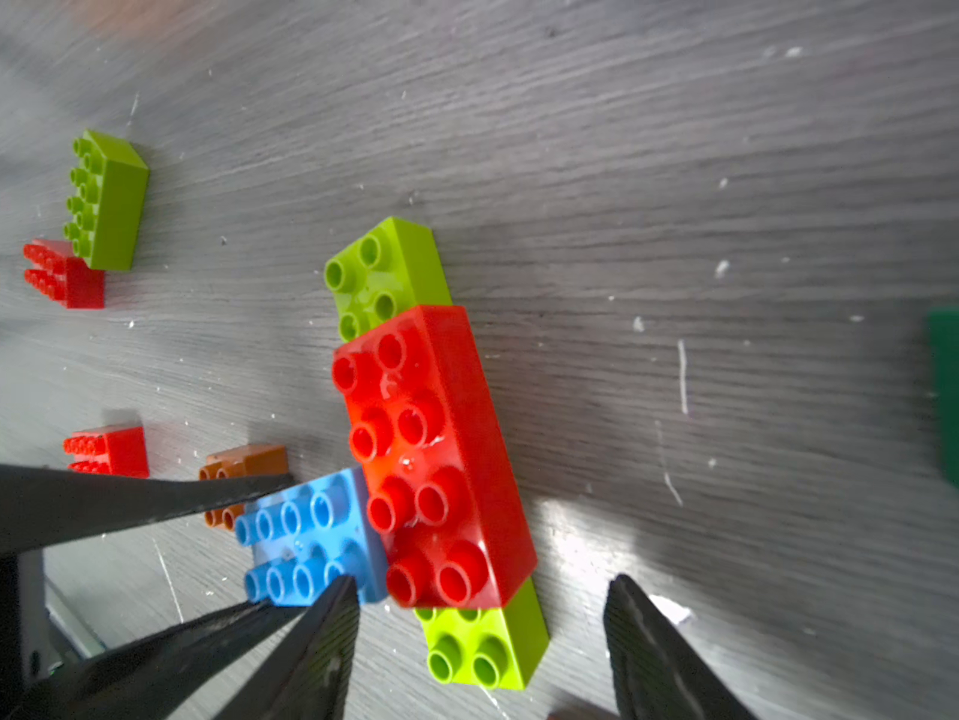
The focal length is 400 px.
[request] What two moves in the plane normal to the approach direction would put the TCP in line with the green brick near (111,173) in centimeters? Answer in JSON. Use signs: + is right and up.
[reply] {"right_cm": -20.8, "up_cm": 7.6}
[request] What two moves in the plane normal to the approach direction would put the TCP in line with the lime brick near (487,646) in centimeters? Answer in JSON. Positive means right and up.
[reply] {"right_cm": -0.1, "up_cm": -2.2}
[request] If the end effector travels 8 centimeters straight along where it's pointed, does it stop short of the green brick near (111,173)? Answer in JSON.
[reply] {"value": true}
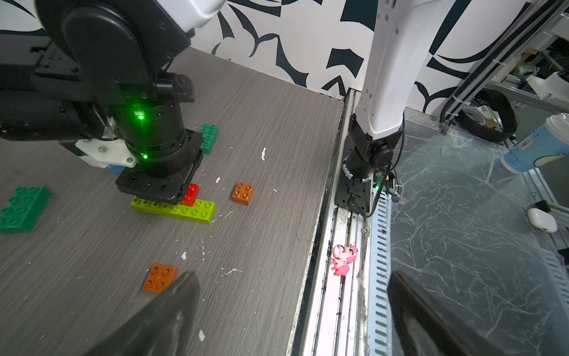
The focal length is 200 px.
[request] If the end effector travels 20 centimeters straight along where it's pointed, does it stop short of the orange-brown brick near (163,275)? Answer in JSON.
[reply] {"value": false}
